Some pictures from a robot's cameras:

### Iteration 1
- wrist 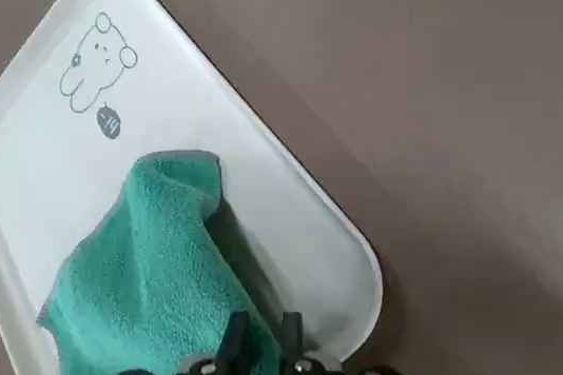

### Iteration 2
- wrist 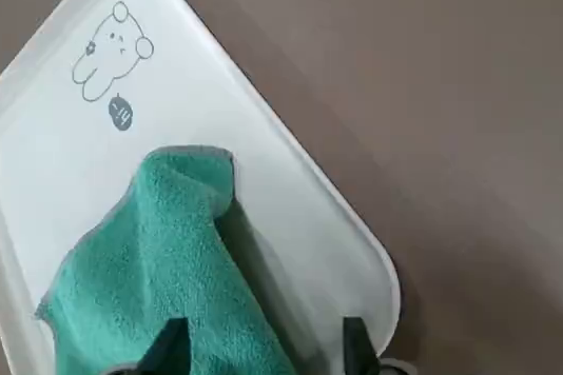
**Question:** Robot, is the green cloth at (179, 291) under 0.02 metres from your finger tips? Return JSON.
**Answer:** {"value": false}

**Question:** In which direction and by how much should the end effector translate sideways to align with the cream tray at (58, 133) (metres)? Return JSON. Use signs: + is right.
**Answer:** {"right_m": -0.152}

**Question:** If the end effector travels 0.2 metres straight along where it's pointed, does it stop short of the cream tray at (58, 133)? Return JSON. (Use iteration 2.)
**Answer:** {"value": false}

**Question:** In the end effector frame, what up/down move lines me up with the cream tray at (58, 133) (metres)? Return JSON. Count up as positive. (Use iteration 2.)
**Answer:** {"up_m": 0.077}

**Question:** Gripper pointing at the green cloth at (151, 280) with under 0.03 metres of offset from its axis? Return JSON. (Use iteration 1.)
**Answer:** {"value": false}

